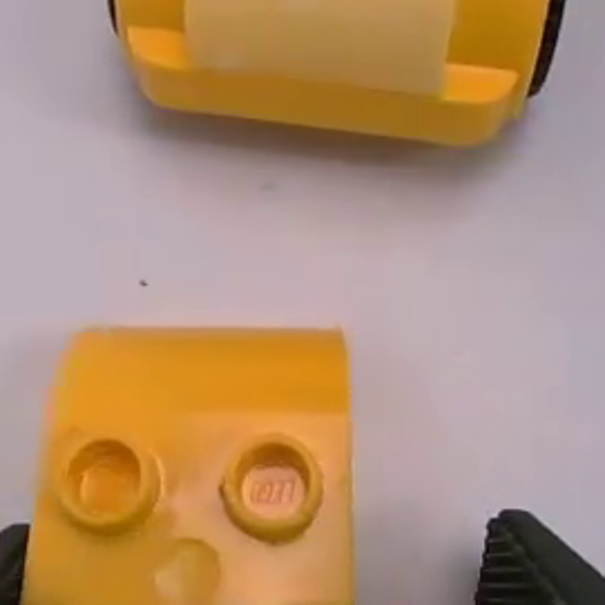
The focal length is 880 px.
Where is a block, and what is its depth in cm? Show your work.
Pixel: (188, 603)
Edge pixels: (25, 553), (351, 553)
Span in the image = 351 - 25 = 326 px
True span ≈ 3.1 cm
Depth = focal length · true span / span in the image = 880 · 3.1 / 326 = 8.4 cm
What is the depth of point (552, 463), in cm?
10.8
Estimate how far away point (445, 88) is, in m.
0.110
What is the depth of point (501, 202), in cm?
12.6
